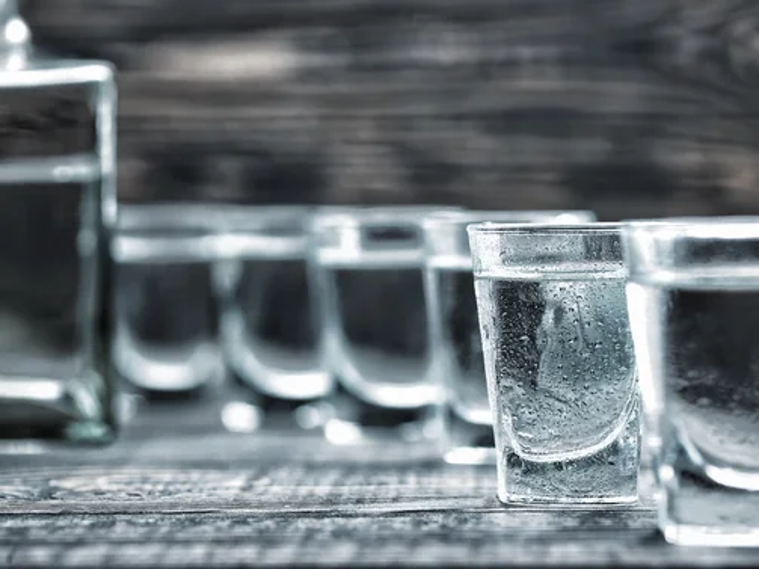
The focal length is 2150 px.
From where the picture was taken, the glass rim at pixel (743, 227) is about 45.9 centimeters away.
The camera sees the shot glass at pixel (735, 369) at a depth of 45.8 centimeters.
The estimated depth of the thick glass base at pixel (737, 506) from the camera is 46.5 centimeters.
